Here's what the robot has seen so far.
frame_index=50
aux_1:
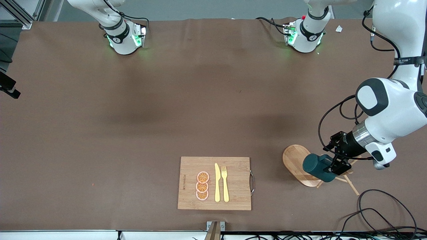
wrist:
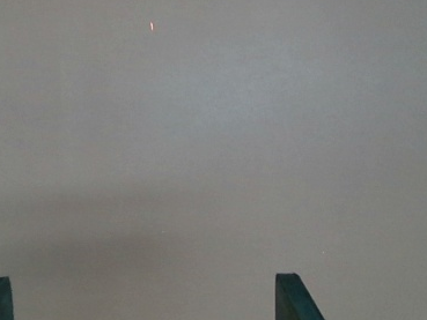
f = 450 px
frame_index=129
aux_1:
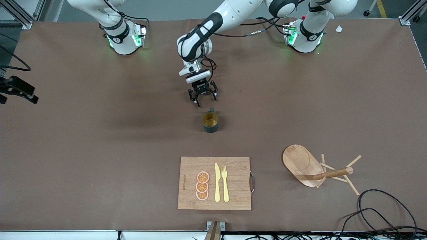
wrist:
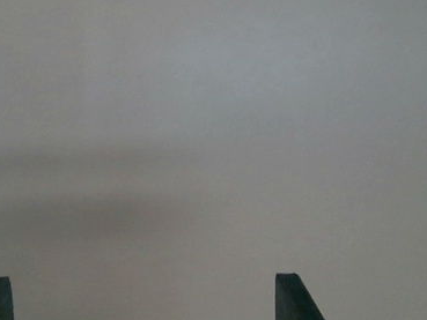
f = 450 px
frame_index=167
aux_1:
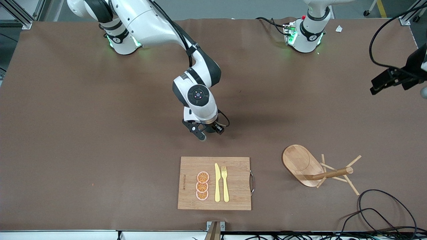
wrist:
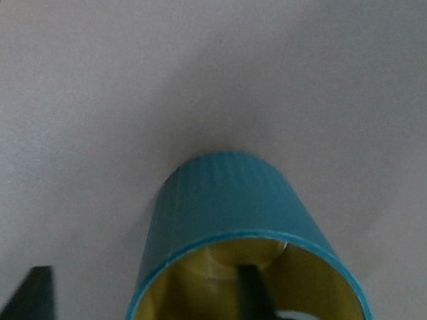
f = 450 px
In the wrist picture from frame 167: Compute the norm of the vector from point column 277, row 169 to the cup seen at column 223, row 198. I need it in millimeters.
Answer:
69
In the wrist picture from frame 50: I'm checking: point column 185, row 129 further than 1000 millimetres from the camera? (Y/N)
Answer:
N
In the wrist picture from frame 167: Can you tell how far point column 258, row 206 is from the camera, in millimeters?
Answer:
158
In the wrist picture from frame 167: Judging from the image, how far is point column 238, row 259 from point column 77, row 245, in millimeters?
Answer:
85
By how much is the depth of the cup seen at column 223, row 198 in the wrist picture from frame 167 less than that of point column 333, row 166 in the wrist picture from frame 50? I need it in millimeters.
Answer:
505
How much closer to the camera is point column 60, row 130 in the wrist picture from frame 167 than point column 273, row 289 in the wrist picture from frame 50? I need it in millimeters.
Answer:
454
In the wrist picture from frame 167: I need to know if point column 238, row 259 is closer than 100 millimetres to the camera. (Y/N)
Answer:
N
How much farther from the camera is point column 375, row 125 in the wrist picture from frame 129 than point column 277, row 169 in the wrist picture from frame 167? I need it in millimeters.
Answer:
406
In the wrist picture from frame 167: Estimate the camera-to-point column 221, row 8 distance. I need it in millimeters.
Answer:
209
